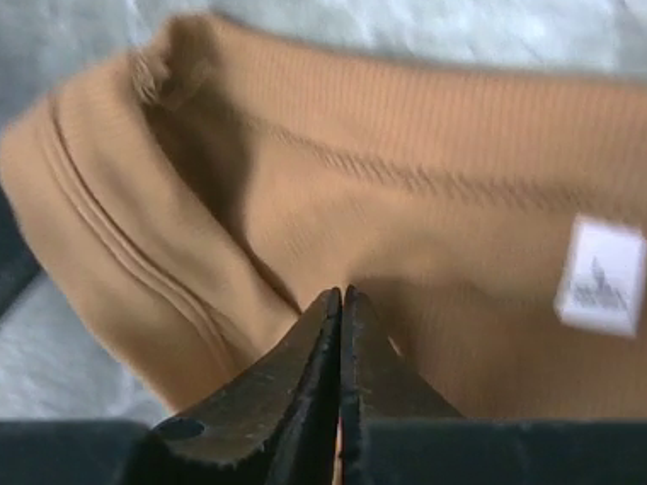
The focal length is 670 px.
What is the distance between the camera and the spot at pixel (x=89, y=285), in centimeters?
Somewhere near 15.3 cm.

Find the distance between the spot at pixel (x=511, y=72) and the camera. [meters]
Around 0.110 m.

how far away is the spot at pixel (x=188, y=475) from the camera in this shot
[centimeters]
Estimated at 4.1 cm.

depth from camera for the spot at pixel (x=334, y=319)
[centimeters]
Roughly 12.4 cm from the viewpoint.

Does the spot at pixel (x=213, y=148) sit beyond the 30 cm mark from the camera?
No

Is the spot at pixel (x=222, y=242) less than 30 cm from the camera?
Yes

